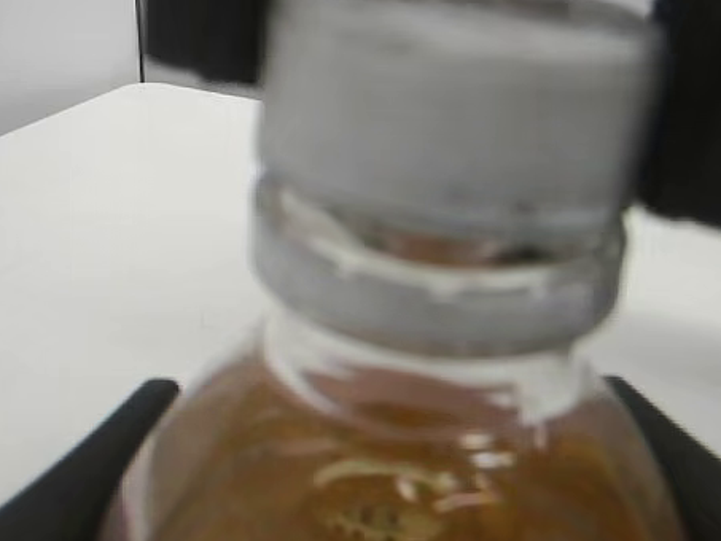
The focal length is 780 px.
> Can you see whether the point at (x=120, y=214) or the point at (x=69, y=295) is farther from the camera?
point at (x=120, y=214)
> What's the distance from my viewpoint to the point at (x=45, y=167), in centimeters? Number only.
50.8
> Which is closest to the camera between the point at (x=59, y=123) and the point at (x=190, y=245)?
point at (x=190, y=245)
